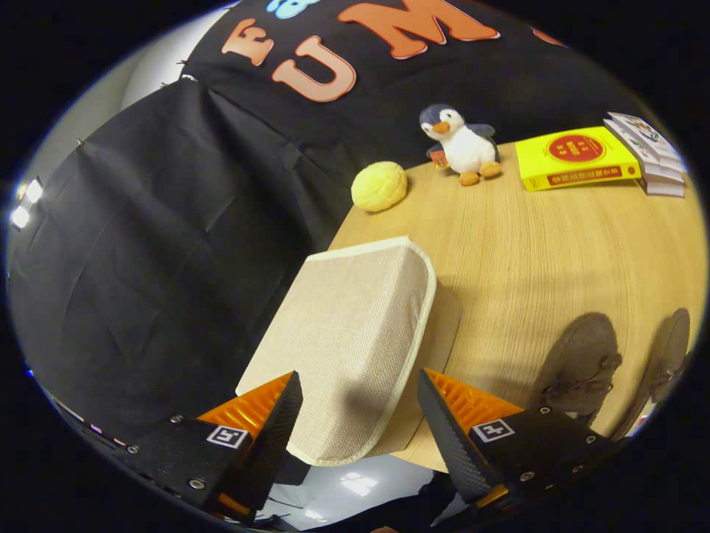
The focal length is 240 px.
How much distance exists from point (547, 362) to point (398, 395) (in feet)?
0.668

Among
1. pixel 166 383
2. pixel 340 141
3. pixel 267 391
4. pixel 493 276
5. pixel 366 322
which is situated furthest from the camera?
pixel 340 141

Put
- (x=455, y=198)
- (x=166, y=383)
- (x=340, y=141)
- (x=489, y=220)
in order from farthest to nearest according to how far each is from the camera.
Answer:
(x=340, y=141) → (x=166, y=383) → (x=455, y=198) → (x=489, y=220)

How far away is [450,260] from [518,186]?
9.93 inches

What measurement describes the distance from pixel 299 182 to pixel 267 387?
3.649 feet

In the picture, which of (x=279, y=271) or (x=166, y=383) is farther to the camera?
(x=279, y=271)

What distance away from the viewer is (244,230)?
947 millimetres

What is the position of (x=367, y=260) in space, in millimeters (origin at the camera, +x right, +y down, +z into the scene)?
(15, -9, 283)

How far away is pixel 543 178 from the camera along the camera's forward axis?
13.04 inches

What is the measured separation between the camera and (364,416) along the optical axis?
0.570 feet

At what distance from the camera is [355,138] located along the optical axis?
2.989ft

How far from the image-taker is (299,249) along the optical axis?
1.131 meters

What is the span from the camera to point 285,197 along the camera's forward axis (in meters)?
1.078

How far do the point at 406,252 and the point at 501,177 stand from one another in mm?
414

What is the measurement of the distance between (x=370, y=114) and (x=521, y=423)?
99.7 cm

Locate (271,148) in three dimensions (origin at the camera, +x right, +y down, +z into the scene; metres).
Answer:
(-0.390, -0.637, 0.962)

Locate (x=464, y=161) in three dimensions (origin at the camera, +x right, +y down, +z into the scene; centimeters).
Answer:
(25.8, -28.9, 48.7)

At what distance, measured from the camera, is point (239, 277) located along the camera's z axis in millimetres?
921

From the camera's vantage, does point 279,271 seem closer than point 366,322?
No

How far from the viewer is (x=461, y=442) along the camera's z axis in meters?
0.062

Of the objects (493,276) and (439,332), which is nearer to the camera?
(439,332)

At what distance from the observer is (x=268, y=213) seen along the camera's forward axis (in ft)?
3.358

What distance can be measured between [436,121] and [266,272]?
0.905 m
